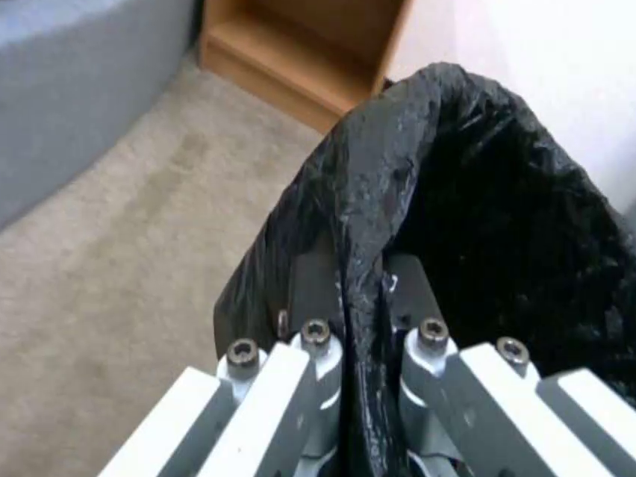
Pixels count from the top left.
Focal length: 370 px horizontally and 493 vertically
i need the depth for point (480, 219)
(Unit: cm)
23.9cm or so.
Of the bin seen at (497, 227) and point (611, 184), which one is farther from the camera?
Looks like point (611, 184).
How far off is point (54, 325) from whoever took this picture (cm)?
Somewhere near 40.5cm.
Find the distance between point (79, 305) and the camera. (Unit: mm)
Roughly 429mm from the viewpoint.
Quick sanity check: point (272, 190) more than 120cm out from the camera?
Nope.
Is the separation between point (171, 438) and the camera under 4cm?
Nope.
